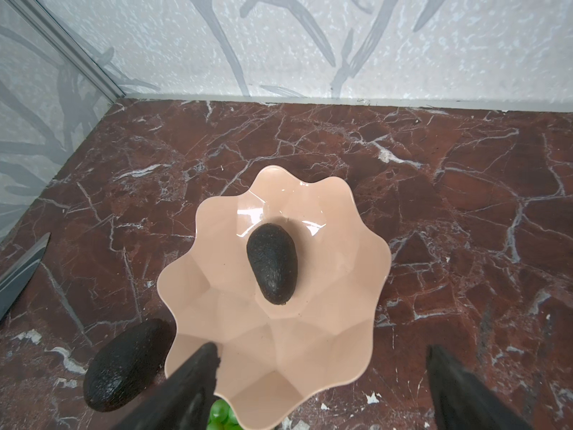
Someone who gets it right says the dark avocado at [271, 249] is on which side of the gripper in the camera view, right or left?
=> left
Would a rightward sideways sweep of the gripper, in the camera's view, be the direction that could clip the dark avocado?
=> no
